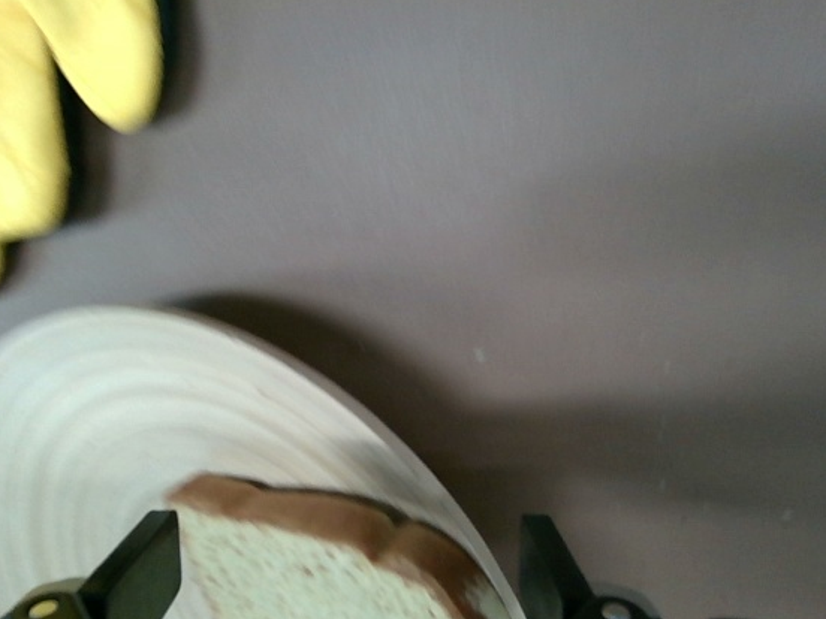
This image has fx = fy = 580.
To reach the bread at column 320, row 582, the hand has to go left.
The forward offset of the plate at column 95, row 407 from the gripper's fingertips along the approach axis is 8cm.
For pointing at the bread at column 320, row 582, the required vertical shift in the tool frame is down.
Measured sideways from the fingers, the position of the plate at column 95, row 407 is 12cm left.
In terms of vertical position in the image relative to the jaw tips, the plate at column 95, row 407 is further up.
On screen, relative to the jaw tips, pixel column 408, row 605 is lower.
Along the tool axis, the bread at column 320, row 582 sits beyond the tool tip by 2cm.
